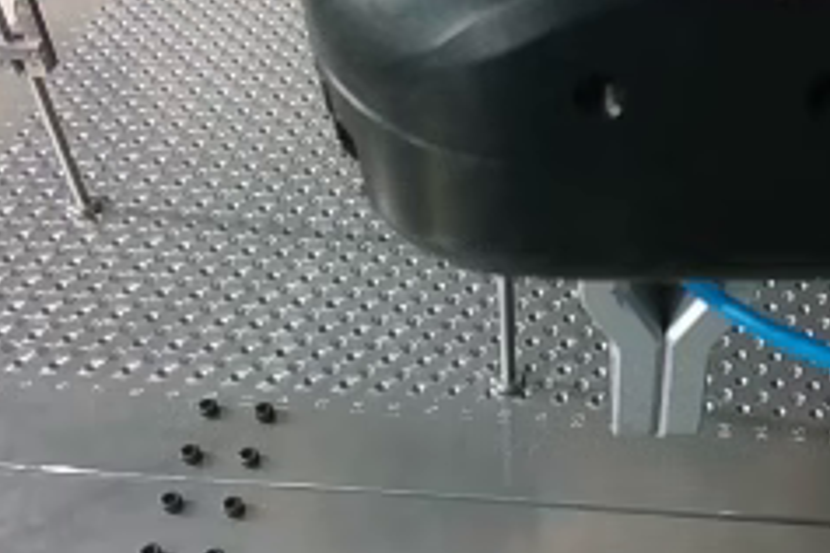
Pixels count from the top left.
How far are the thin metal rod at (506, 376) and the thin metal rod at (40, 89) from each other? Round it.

31 centimeters.

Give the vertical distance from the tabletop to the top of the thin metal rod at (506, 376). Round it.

5 centimeters.

